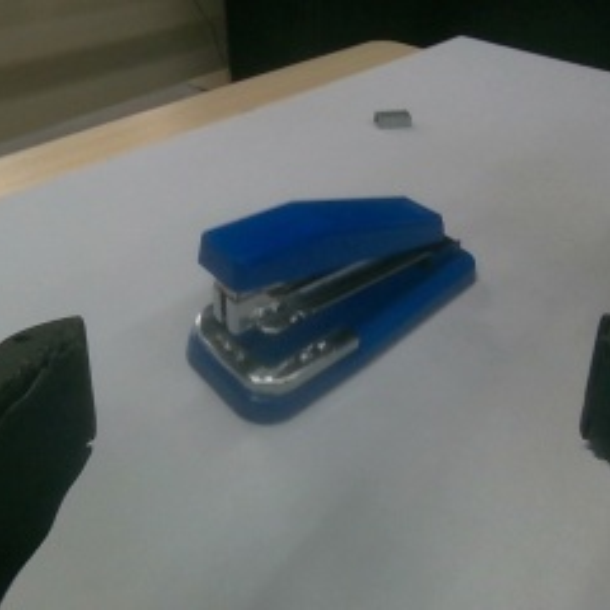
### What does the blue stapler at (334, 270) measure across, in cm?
7cm

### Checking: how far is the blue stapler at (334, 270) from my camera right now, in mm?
214mm

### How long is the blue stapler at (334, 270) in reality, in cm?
12cm

